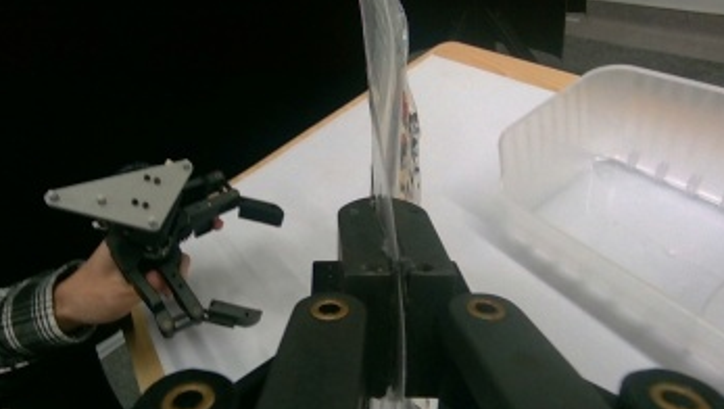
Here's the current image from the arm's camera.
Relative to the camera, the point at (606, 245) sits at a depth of 0.370 metres.
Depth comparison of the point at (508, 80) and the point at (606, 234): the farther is the point at (508, 80).
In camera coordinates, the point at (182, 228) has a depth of 0.354 metres.
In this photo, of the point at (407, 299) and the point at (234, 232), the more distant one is the point at (234, 232).
